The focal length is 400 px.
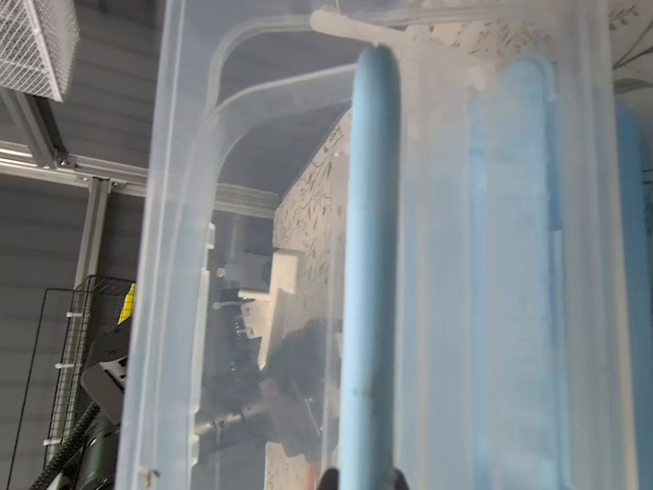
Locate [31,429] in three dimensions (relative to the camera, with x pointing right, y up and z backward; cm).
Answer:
(-51.1, -30.6, -73.9)

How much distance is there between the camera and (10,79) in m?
0.469

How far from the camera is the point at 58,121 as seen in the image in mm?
761

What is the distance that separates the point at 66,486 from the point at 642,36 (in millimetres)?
499

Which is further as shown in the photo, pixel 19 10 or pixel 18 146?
pixel 18 146

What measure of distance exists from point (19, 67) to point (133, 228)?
1.584 ft

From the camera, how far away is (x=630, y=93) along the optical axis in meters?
0.215

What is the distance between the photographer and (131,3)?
526 mm

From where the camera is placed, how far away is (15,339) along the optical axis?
76.7cm

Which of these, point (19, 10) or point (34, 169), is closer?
point (19, 10)

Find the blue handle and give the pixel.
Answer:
(371, 256)

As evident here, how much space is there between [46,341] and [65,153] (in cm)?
34.4

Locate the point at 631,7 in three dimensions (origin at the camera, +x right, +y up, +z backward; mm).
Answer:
(179, 130, -222)

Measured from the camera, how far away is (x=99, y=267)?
2.812 ft

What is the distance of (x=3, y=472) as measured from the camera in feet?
2.332

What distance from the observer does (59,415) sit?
74.4 cm

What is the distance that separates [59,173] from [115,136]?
16.3 centimetres
